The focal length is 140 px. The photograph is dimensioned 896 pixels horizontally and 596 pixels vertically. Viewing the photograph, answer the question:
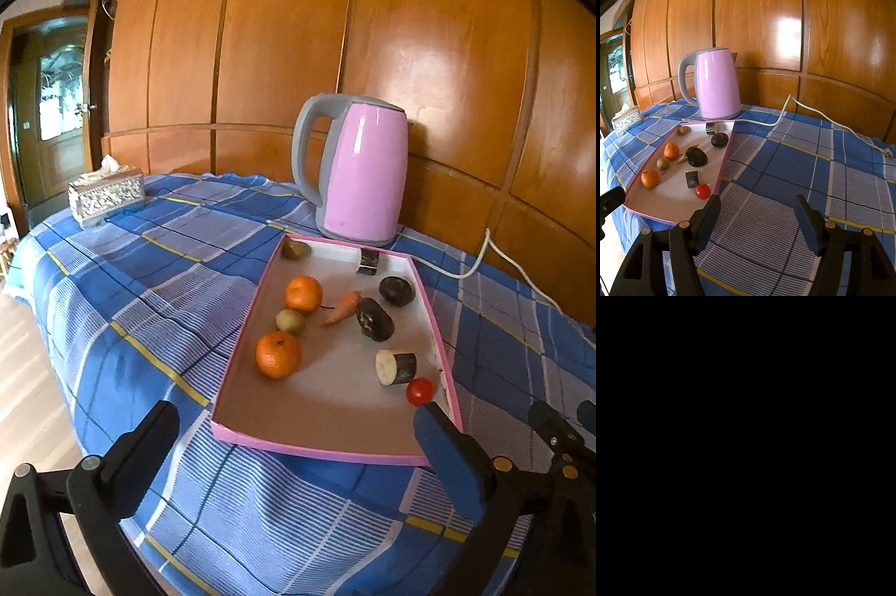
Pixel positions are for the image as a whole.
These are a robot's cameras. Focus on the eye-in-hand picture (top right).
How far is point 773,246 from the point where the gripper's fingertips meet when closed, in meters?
0.086

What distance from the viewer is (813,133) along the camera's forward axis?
1.253 ft

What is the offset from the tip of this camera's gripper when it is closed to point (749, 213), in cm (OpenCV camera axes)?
(-0.8, 5.1, 6.8)

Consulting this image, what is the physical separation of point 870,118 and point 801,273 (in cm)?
53.0

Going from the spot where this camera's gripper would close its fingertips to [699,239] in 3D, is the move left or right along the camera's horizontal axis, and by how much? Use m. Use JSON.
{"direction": "left", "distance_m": 0.038}

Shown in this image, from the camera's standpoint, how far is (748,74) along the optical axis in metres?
0.514

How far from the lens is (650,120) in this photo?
571 millimetres

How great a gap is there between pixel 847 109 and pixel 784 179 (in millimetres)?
380

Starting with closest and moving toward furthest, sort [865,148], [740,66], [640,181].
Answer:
[640,181] → [865,148] → [740,66]

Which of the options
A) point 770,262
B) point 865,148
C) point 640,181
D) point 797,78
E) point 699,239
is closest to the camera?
point 699,239

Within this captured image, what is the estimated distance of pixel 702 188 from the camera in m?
0.205

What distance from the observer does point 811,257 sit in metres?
0.127

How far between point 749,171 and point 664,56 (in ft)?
3.019

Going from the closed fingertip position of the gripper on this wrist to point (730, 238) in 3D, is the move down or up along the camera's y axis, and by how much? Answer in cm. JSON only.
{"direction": "down", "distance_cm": 7.3}

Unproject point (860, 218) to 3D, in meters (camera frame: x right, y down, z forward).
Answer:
(0.196, 0.120, 0.162)

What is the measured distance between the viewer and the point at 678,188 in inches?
9.09

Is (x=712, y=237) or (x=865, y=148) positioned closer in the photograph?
(x=712, y=237)

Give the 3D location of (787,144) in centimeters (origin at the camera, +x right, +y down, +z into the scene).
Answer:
(9.8, -1.0, 33.6)

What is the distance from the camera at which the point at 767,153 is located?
31.0 centimetres

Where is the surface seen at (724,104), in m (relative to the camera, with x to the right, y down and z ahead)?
(-0.074, -0.137, 0.422)

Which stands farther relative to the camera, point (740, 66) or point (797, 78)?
point (740, 66)

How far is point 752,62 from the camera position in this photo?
47.7 centimetres

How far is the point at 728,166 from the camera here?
27.4cm

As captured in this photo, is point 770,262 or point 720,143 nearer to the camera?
point 770,262

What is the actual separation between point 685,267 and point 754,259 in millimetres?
131

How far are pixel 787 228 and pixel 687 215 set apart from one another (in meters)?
0.153

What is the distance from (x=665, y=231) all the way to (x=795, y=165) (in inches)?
10.33
